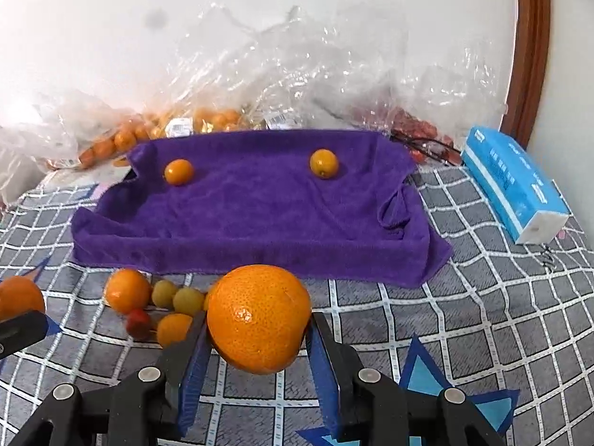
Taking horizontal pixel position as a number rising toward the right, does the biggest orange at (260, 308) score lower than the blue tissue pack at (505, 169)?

Yes.

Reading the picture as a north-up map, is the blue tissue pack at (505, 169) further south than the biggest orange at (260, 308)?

No.

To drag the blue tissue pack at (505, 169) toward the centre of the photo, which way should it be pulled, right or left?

Left.

